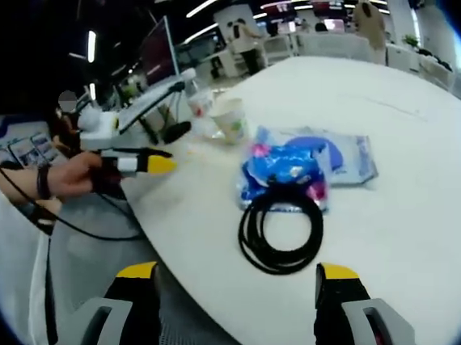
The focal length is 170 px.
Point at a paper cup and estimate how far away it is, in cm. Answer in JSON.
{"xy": [226, 112], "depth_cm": 28.7}
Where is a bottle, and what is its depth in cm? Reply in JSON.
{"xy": [200, 94], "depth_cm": 31.6}
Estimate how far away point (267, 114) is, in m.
0.388
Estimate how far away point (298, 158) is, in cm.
23.9
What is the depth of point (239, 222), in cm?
21.9
